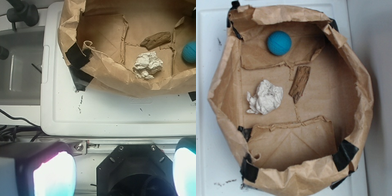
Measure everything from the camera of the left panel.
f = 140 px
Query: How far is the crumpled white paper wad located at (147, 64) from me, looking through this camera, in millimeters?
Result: 246 millimeters
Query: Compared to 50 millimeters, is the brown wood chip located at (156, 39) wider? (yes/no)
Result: No
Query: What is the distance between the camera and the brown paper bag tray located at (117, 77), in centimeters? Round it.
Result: 16 centimeters
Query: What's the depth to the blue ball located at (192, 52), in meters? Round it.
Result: 0.26 meters
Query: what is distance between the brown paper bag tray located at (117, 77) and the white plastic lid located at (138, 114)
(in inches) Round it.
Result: 5 inches
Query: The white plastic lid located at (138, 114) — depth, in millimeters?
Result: 283 millimeters
